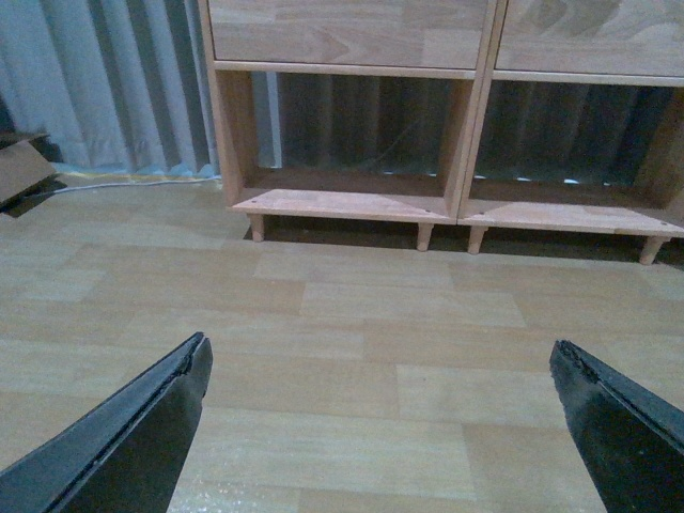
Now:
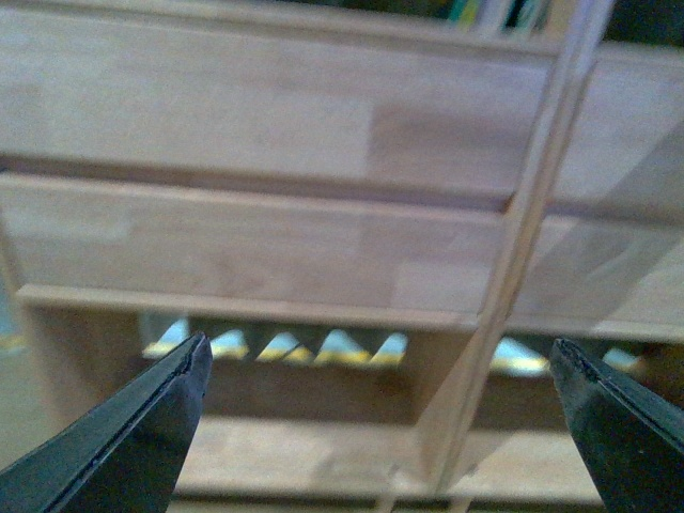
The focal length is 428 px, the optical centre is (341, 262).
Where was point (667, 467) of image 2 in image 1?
on the gripper
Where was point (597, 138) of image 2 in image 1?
out of view
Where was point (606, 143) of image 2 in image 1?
out of view
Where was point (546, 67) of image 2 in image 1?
out of view
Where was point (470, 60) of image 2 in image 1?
out of view
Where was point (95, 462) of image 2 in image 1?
on the gripper
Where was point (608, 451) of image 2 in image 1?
on the gripper
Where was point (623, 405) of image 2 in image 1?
on the gripper
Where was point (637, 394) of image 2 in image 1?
on the gripper
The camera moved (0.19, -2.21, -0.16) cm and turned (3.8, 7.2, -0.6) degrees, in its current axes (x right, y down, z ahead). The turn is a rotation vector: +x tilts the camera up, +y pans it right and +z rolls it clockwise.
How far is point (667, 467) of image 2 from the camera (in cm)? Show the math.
In image 1: it moves with the camera, so can't triangulate
Estimated depth: about 7.0 cm
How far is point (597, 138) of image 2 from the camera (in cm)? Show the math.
In image 1: out of view, so can't triangulate
Estimated depth: about 42.7 cm
